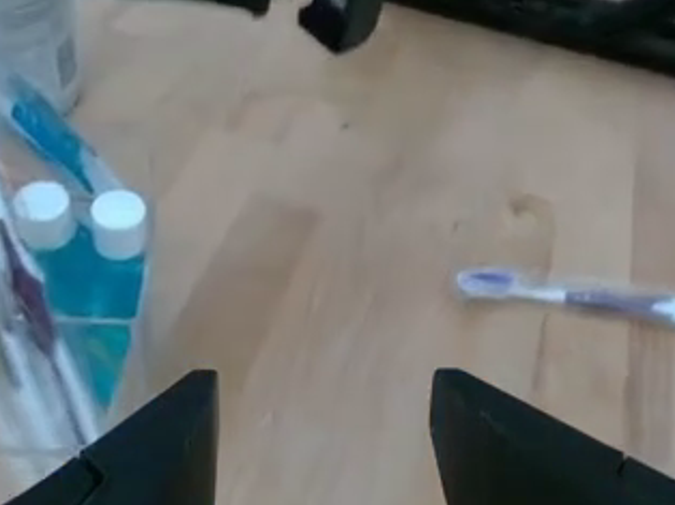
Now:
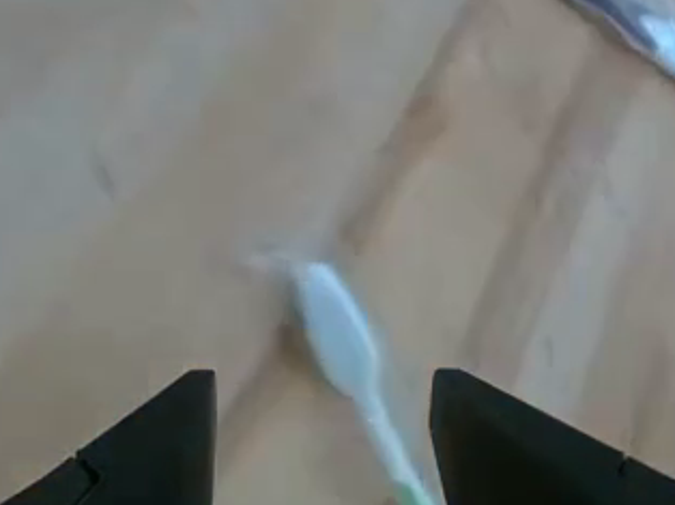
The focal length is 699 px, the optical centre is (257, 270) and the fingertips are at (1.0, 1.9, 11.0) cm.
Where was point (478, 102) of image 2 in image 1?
[569, 406]
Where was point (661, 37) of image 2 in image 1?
[672, 311]
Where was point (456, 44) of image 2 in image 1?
[542, 374]
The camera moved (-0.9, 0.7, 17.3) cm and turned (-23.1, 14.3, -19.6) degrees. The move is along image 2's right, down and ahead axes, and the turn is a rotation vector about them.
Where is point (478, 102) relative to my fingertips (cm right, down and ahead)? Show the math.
Same point in image 1: (569, 406)
Lens distortion: small
With the camera's turn undone = (569, 406) rotated by (23.1, -14.3, 19.6) degrees = (364, 186)
Disparity in x = 364 − 478 = -114 px
Pixels from centre = 364 − 257 = 107 px
Depth = (focal length × move right − pixels from centre × move ahead) / disparity = (699 × (-0.9) − 107 × 17.3) / (-114) = (-629.1 − 1851.1) / (-114) = -2480.2 / (-114) = 21.8 cm
Right of the camera = (x − centre x) × depth / focal length = (478 − 257) × 21.8 / 699 = 6.9 cm
Down from the camera = (y − centre y) × depth / focal length = (102 − 270) × 21.8 / 699 = -5.2 cm
From the fingertips = (right, down, depth) − fingertips = (6.9, -5.2, 21.8) − (1.0, 1.9, 11.0) = (5.9, -7.1, 10.8) cm
Between the fingers? no
